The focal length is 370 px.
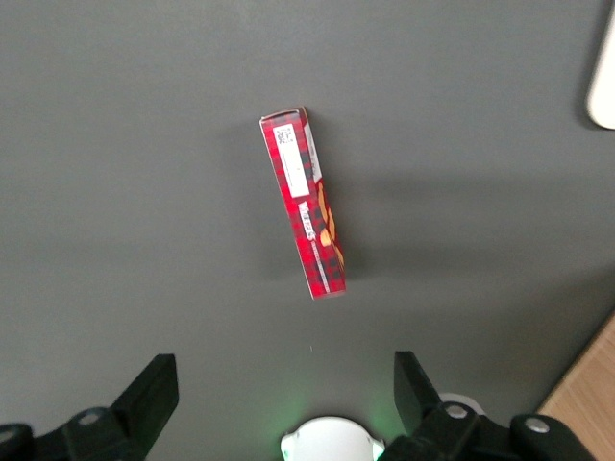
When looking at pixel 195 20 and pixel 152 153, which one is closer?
pixel 195 20

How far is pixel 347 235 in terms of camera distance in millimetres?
517

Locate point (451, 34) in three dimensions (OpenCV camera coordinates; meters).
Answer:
(0.157, -0.225, 0.413)

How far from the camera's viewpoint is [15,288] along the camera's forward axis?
59.7 cm

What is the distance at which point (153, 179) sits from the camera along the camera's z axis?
507mm

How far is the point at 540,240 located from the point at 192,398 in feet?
2.008

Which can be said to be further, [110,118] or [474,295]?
[474,295]

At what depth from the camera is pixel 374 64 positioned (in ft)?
1.415

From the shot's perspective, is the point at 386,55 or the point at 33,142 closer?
the point at 386,55

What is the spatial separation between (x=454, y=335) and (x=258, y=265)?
0.316 metres

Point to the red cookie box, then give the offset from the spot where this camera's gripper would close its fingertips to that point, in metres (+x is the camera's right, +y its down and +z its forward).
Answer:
(305, 202), offset (0.007, -0.088, 0.235)

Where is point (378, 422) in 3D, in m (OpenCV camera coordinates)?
(0.119, 0.326, 0.648)

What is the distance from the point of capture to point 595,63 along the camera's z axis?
414mm

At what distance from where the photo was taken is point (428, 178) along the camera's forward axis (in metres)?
0.477

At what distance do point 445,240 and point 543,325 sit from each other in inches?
8.13

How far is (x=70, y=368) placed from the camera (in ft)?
2.151

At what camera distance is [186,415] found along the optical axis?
67.8 centimetres

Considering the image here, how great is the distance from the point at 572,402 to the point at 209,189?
1.989 feet
